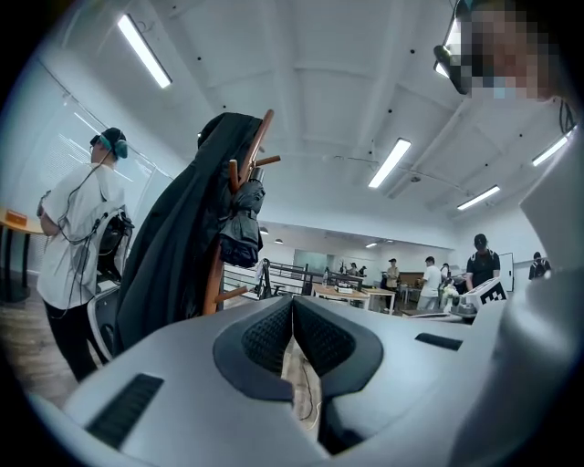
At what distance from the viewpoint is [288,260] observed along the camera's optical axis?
5.106 meters

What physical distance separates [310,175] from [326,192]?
0.693m

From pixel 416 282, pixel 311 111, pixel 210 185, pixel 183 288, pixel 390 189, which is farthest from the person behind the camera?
pixel 416 282

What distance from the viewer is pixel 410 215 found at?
3.546m

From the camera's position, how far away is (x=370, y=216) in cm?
373.2

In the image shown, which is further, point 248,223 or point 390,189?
point 390,189

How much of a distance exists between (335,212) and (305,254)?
1.926 metres

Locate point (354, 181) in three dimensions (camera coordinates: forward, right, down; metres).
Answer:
(3.743, 1.791, -1.456)

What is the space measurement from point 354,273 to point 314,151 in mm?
3977

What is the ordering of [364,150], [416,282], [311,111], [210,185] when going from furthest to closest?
[416,282] → [364,150] → [311,111] → [210,185]

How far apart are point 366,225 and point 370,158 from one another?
1.846 m

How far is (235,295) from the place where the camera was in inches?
12.23

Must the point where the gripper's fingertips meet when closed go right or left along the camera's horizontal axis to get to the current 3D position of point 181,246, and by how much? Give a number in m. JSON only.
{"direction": "left", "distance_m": 0.267}

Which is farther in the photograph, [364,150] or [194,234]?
[364,150]

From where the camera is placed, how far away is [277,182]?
4.099 m

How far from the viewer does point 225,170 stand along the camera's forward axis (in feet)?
1.132

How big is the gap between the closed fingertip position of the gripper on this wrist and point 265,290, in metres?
2.476

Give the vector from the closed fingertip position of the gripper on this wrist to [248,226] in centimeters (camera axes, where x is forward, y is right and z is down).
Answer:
(19.8, -11.1, -6.4)

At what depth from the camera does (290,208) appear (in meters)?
3.993

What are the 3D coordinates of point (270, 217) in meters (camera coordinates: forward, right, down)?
(4.023, -0.675, -0.410)

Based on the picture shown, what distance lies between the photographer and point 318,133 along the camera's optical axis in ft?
8.532

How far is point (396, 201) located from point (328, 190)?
7.155ft

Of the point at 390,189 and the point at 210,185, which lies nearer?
the point at 210,185

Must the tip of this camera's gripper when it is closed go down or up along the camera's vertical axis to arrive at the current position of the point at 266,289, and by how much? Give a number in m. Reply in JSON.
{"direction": "down", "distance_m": 0.978}

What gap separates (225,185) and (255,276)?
221.0 centimetres

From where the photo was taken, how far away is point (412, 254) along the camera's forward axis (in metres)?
4.469

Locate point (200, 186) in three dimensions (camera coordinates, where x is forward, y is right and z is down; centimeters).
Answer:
(31.6, -24.6, -11.9)
